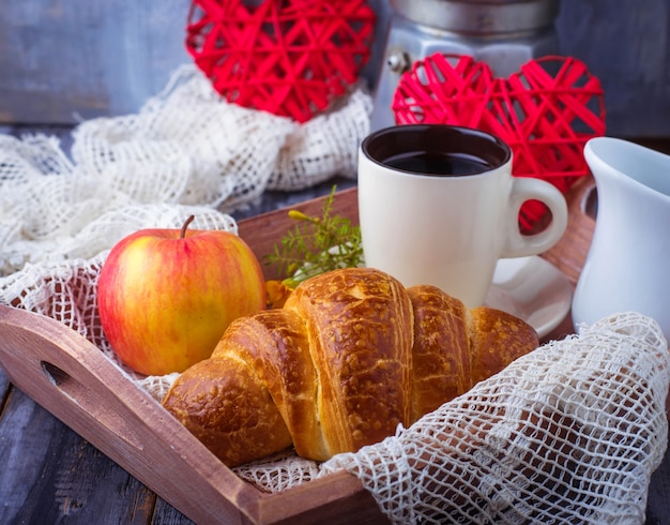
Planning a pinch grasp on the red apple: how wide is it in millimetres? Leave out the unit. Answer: 70
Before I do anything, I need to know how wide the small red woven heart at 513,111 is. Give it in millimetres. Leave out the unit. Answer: 103
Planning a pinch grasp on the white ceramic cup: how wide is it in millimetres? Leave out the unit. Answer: 90
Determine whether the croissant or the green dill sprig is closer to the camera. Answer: croissant
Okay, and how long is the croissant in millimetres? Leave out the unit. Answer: 137
